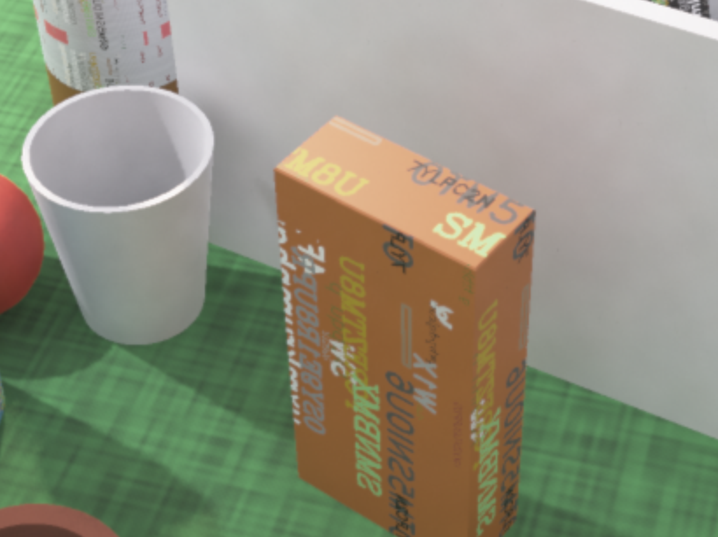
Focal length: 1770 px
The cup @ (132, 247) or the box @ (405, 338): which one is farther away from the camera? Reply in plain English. Comparing the cup @ (132, 247) with the box @ (405, 338), the object at greater depth is the cup.
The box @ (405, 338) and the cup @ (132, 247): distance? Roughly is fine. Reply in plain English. As the crow flies, the box @ (405, 338) to the cup @ (132, 247) is 18 centimetres.
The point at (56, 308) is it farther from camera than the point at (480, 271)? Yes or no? yes
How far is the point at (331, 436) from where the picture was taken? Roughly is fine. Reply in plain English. The estimated depth of the point at (331, 436) from the camera is 76 centimetres.
